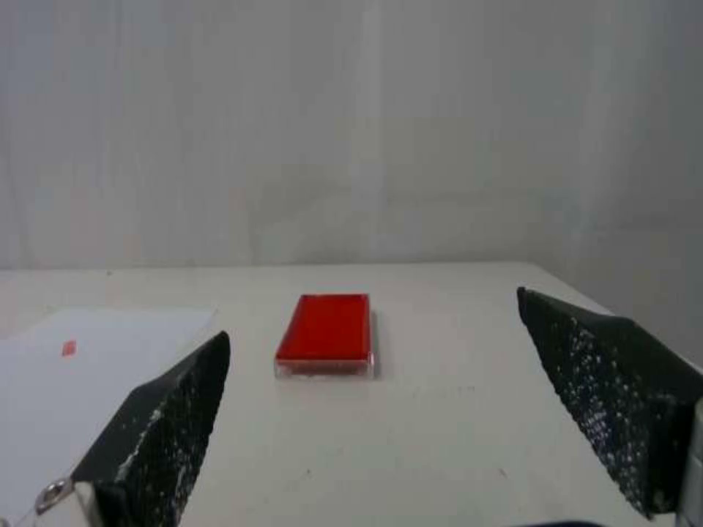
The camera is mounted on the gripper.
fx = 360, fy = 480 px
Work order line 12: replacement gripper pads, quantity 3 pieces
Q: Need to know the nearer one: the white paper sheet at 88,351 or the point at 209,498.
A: The point at 209,498.
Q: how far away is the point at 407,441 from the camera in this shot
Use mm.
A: ~240 mm.
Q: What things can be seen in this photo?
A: A red box with clear sides, a white sheet with a small red mark on it, and two dark gripper fingers are on or above a white table.
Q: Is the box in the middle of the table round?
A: No, it's rectangular.
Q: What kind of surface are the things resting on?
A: A plain white tabletop.
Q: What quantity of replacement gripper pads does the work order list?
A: 3 pieces
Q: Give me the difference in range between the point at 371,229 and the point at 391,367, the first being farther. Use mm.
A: ~254 mm.
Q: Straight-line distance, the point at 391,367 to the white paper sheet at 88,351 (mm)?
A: ~298 mm.
